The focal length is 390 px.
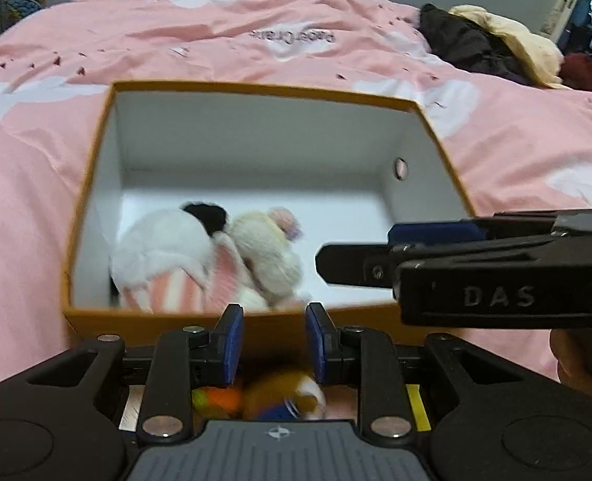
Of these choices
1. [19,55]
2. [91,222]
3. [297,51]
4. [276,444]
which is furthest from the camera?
[297,51]

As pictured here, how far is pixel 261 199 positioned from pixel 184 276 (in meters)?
0.160

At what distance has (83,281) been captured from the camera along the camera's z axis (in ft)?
0.704

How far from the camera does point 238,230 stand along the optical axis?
0.280 metres

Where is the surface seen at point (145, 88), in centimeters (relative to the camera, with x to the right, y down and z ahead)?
(-13.1, -13.2, 30.4)

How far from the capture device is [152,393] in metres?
0.070

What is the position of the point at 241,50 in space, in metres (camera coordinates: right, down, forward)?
(-0.092, -0.331, 0.615)

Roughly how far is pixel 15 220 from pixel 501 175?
448mm

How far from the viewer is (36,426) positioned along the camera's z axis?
0.170ft

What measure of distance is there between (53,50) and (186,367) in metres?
0.580

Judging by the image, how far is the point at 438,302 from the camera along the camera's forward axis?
0.117 m

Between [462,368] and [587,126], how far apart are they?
0.573m

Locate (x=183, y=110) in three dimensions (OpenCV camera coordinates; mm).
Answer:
(-103, -119, 331)

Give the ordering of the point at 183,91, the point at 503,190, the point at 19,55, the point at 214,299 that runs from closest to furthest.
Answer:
the point at 214,299 < the point at 183,91 < the point at 503,190 < the point at 19,55

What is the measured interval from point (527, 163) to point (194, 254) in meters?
0.368

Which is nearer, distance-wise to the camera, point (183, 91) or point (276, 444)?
point (276, 444)

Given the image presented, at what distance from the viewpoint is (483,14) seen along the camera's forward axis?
92.5 centimetres

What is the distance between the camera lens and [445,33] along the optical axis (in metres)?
0.908

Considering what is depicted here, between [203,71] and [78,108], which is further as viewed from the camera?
[203,71]

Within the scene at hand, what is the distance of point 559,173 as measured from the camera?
379mm

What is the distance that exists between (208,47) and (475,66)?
716 mm

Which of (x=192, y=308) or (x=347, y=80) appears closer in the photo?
(x=192, y=308)

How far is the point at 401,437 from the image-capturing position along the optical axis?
0.194 feet
